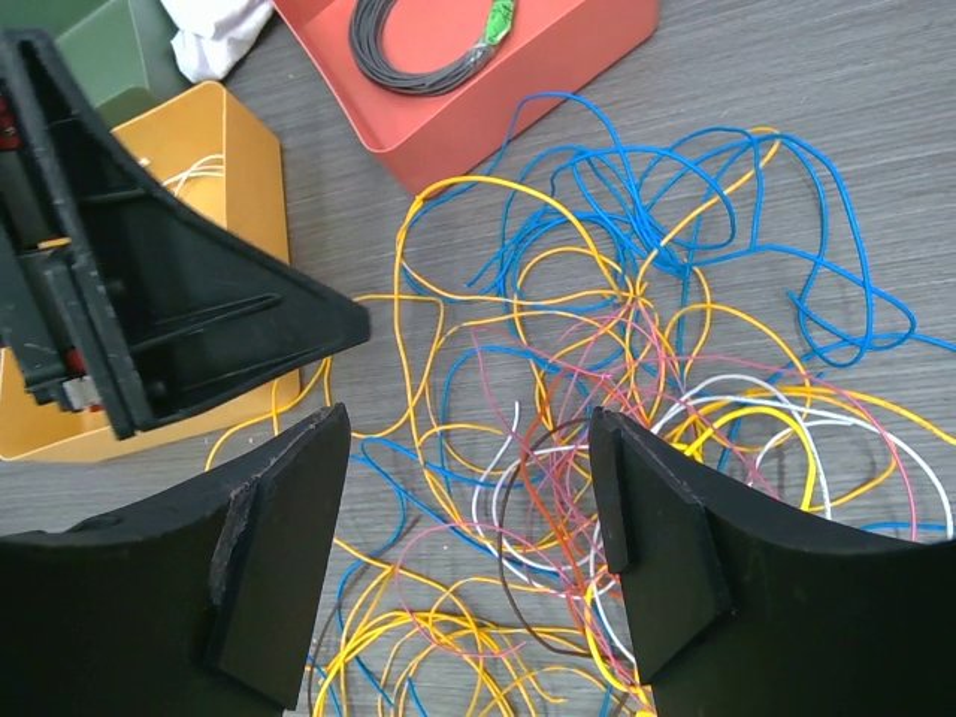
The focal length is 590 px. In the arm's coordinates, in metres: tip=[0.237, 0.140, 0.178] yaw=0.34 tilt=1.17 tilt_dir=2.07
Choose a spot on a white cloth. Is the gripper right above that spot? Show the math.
White cloth: at (217, 33)
Spot straight below the gripper: (583, 472)
Error right in the picture ≈ -0.237 m
Error up in the picture ≈ 0.307 m
Picture right, in the arm's axes = (cos(yaw), sin(yaw)) = (cos(0.34), sin(0.34)) = (0.943, 0.333)
Picture up, in the arm's axes = (-sin(yaw), cos(yaw)) = (-0.333, 0.943)
Move = error right * picture right + error up * picture up = -0.237 * (0.943, 0.333) + 0.307 * (-0.333, 0.943) = (-0.326, 0.211) m
Goal = tip + move = (0.237, 0.140) + (-0.326, 0.211) = (-0.089, 0.351) m
Length of the move = sqrt((-0.326)^2 + 0.211^2) = 0.388 m
Lined up (within 0.02 m)? 0.388 >= 0.02, so no
